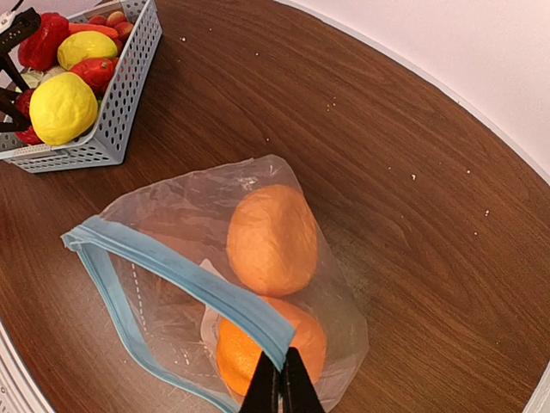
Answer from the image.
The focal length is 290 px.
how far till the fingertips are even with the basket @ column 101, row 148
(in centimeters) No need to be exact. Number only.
23
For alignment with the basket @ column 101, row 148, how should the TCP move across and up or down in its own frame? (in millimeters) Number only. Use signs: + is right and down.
-208, -30
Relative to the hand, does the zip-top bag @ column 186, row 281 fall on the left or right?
left
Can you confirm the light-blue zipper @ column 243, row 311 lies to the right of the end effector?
No
